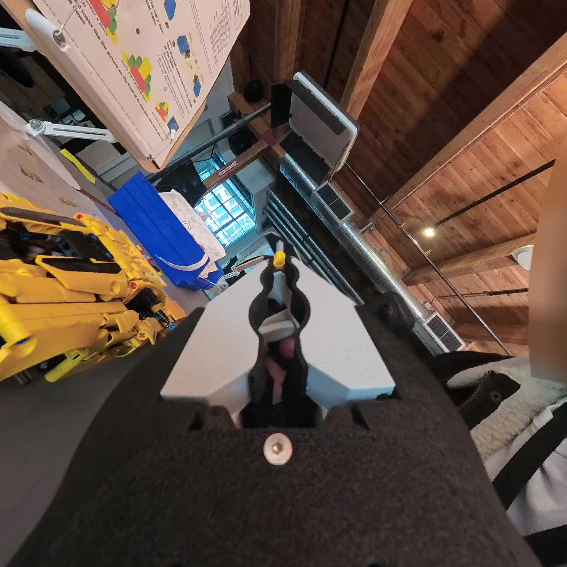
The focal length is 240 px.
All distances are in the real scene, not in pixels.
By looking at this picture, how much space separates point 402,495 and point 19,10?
0.452m

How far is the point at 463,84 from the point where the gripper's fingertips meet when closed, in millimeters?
3126

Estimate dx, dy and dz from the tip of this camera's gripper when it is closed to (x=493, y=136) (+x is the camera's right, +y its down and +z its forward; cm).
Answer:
(197.2, -136.5, 207.7)

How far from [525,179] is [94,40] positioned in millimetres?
3231

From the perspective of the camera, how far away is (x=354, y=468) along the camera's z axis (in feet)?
0.154

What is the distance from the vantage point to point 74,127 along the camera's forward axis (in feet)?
1.345

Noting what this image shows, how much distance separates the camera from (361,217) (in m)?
4.595

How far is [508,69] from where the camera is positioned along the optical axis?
186.7 cm

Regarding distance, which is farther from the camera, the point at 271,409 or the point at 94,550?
the point at 271,409

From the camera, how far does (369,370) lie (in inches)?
2.78

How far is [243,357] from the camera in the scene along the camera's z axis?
74 mm

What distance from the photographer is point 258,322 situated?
0.347 ft

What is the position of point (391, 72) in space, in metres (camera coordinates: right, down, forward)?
(1.149, -2.253, 2.540)

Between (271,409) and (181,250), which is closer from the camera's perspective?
(271,409)

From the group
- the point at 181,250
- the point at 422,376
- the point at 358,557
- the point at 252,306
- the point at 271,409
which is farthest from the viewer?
the point at 181,250

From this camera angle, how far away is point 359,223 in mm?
4582

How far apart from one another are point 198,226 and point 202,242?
5.7 centimetres

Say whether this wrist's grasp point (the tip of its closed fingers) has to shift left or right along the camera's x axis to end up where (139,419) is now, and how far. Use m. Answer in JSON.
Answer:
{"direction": "left", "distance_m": 0.035}

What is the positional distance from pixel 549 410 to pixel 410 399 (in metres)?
0.272

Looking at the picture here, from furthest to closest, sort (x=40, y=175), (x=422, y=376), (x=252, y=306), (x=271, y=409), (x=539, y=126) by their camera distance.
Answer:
(x=539, y=126) > (x=40, y=175) > (x=271, y=409) > (x=252, y=306) > (x=422, y=376)

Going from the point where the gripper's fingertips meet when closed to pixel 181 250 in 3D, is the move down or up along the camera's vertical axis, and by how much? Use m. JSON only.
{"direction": "up", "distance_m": 0.063}

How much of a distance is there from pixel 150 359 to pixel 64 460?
0.108m

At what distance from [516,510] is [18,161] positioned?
592 mm

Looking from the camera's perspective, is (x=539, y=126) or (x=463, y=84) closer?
(x=539, y=126)

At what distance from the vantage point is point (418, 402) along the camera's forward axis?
62 millimetres

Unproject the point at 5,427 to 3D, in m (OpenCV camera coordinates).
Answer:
(-0.128, 0.066, 0.109)

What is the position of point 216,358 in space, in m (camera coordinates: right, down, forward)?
(-0.021, 0.023, 0.074)
